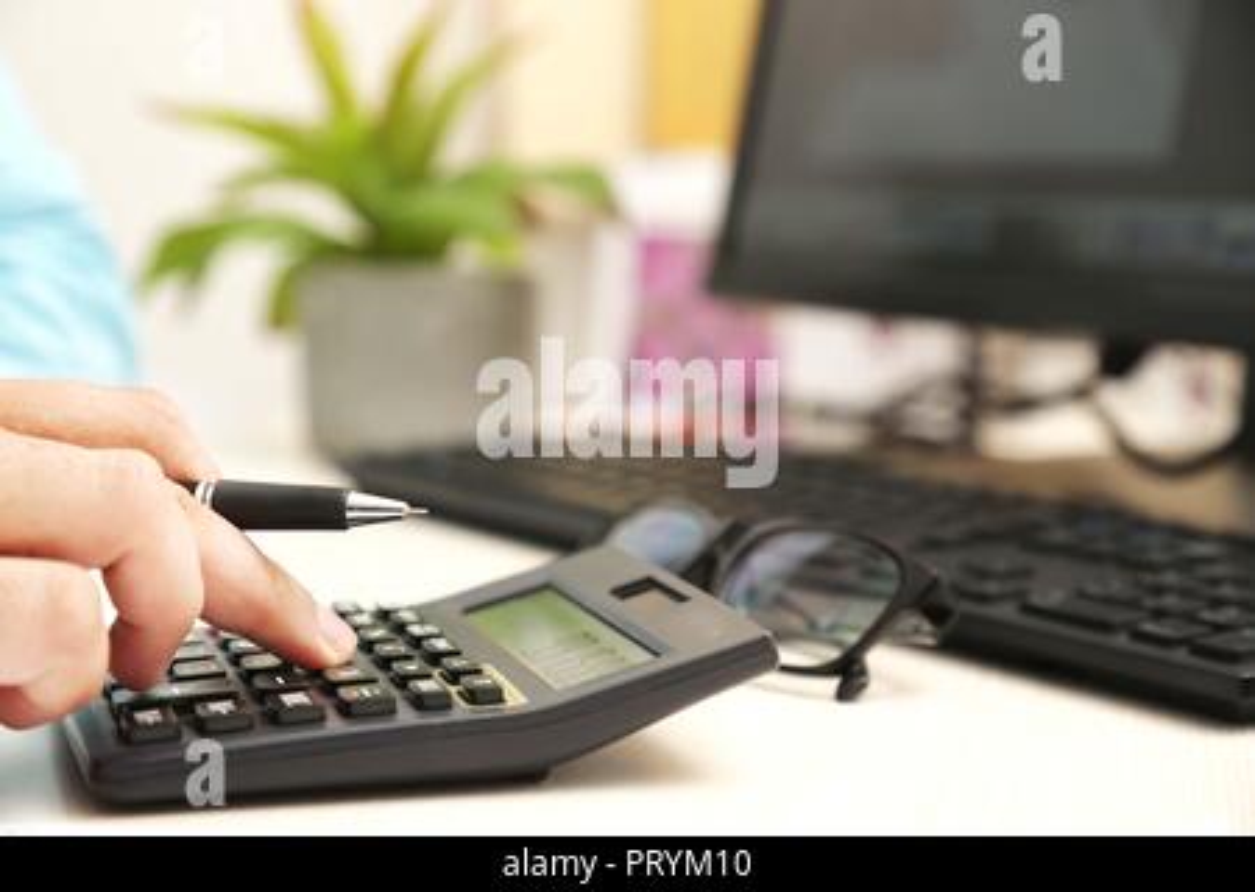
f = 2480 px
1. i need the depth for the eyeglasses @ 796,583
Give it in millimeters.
approximately 746 mm
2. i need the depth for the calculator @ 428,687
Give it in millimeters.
approximately 613 mm
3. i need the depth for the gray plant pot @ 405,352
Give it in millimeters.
approximately 1205 mm
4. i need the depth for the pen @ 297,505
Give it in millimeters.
approximately 648 mm
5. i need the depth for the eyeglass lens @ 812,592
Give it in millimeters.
approximately 740 mm
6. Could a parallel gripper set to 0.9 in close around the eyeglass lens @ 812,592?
no
